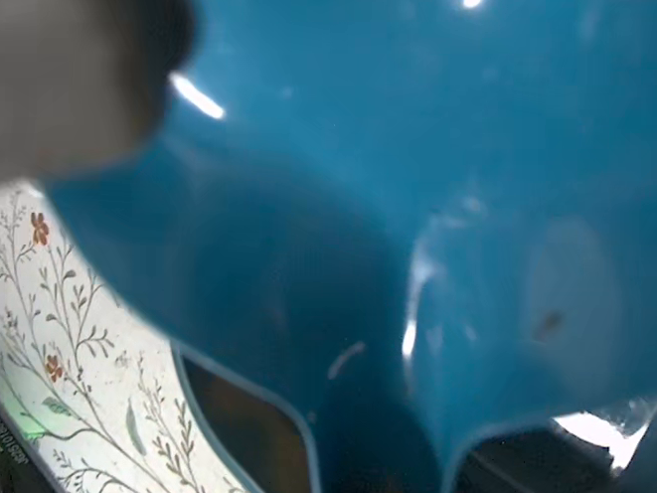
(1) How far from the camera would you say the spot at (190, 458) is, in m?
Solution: 0.353 m
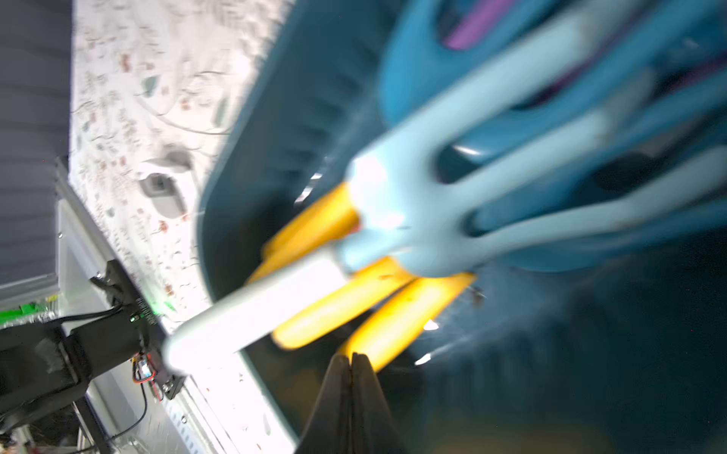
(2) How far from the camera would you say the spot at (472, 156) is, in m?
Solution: 0.089 m
